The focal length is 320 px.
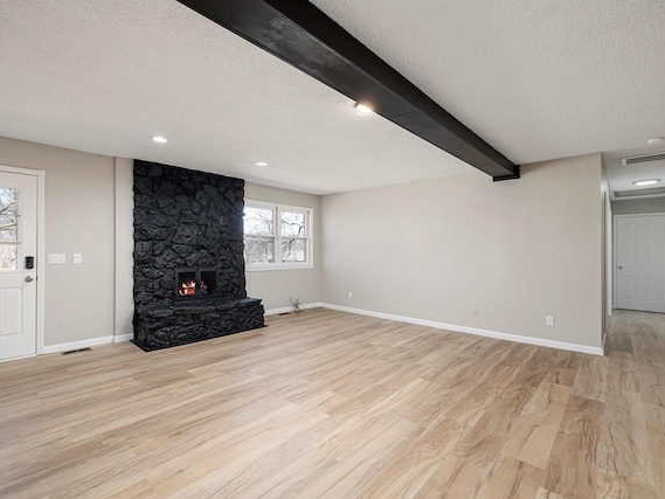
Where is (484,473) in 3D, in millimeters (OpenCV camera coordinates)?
(847, 1262, 1837)

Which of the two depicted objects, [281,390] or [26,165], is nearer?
[281,390]

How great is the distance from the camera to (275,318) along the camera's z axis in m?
5.76

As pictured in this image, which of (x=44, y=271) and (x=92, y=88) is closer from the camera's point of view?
(x=92, y=88)

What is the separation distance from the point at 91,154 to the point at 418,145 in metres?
4.13

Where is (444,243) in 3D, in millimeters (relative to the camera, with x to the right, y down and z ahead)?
(1795, -97, 5247)

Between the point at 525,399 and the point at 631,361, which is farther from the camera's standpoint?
the point at 631,361

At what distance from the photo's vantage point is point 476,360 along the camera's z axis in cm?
371

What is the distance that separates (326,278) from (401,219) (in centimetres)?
216

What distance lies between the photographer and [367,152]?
395 cm

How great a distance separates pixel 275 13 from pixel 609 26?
176cm

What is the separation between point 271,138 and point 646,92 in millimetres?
3138

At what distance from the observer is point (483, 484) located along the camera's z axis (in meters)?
1.75

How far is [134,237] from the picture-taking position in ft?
14.1

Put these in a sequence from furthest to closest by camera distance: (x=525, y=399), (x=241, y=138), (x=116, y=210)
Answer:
(x=116, y=210) > (x=241, y=138) > (x=525, y=399)

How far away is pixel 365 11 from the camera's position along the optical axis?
161 cm

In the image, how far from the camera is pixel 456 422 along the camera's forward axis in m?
2.37

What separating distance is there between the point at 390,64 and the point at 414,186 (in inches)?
145

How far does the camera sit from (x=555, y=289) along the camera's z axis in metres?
4.29

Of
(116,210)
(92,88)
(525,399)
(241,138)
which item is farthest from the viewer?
(116,210)

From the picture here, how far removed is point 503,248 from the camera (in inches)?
185

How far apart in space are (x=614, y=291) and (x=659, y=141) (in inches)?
194

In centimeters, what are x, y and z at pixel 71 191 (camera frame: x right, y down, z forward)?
(-328, -74, 382)
